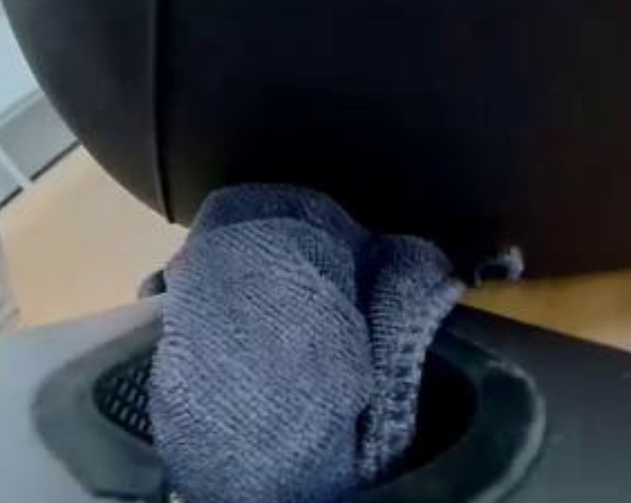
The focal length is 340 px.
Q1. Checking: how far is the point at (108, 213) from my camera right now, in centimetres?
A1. 25.8 cm

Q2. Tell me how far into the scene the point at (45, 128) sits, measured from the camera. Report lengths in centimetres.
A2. 231.2 cm

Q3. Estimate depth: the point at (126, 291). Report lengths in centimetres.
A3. 19.3 cm

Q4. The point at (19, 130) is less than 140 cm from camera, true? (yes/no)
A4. no

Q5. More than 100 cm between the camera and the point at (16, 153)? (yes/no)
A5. yes

